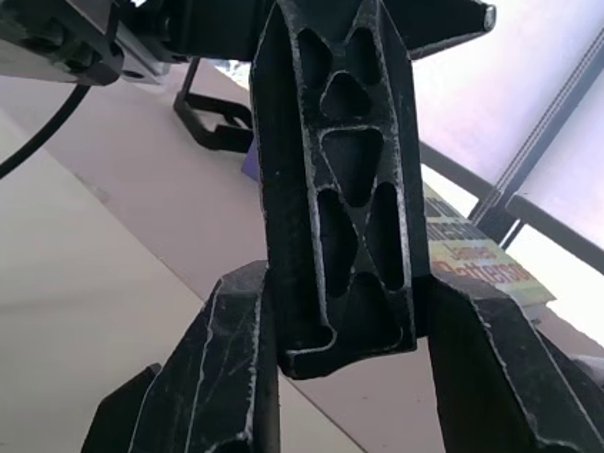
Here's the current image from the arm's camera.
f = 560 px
Seen from the camera, of point x=523, y=77 and point x=440, y=315 the further one is point x=523, y=77.
The photo places point x=529, y=190 at a depth of 814 millimetres.
Looking through the camera, point x=556, y=22 is about 780 millimetres away.
The estimated distance from point x=162, y=5 to point x=556, y=22 is 789 millimetres.
Relative to the camera, point x=363, y=185 sits at a depth of 94 millimetres.
